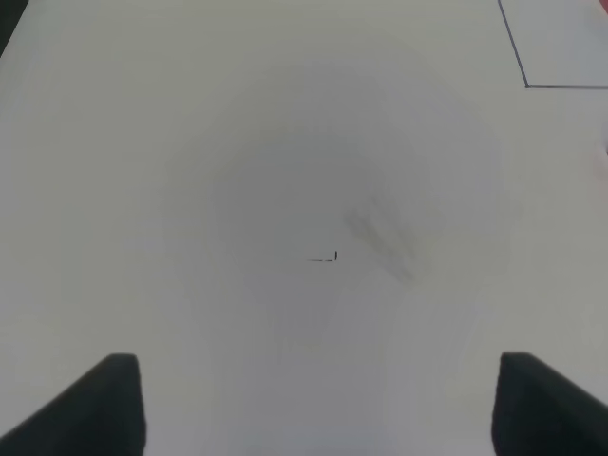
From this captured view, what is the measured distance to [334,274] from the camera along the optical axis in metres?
0.401

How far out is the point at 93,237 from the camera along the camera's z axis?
41.7 centimetres

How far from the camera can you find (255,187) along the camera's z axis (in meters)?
0.444

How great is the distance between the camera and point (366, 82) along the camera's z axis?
0.510m

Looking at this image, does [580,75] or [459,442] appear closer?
[459,442]

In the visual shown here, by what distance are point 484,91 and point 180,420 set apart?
0.361 meters

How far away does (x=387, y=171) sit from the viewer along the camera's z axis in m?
0.453

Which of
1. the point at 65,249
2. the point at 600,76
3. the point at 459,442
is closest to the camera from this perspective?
the point at 459,442

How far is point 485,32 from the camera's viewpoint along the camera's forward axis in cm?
54.7

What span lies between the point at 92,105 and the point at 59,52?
8.2 centimetres

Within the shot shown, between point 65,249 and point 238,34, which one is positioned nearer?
point 65,249

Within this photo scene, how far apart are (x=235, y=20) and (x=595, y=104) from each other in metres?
0.333

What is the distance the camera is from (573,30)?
1.797 feet

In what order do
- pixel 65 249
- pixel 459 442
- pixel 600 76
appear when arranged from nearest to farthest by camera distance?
pixel 459 442 → pixel 65 249 → pixel 600 76

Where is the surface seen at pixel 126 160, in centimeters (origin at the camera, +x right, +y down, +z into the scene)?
(-13.9, -5.1, 45.9)

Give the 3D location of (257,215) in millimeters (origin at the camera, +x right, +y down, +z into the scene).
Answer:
(-34, -7, 429)

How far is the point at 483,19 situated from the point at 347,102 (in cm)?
17.3

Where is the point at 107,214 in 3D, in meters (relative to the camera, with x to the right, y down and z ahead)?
(-0.144, -0.008, 0.429)

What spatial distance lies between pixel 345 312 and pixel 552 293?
0.141m

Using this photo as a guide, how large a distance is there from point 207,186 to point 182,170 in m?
0.026

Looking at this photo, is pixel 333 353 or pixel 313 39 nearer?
pixel 333 353

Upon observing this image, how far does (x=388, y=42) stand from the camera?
1.772 feet

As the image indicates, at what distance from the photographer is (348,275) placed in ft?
1.316
